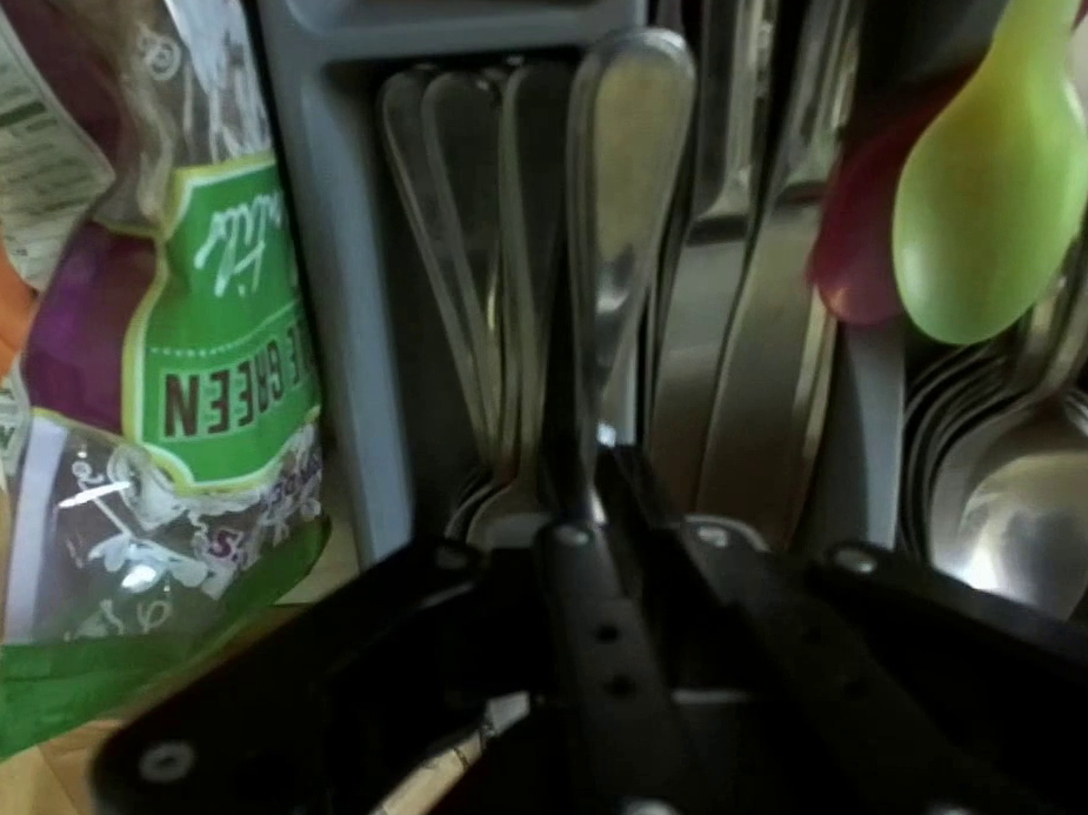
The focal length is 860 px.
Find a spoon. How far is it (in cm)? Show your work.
Pixel: (993, 189)
Endpoints: (931, 124), (1085, 204)
Apparent size = sqrt((1085 - 931)^2 + (204 - 124)^2) = 174 px
Physical size: about 3.3 cm
Distance from the camera = focal length * physical size / apparent size = 860 * 3.3 / 174 = 16.3 cm
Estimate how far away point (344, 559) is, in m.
0.279
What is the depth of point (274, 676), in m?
0.096
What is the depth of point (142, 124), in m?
0.144
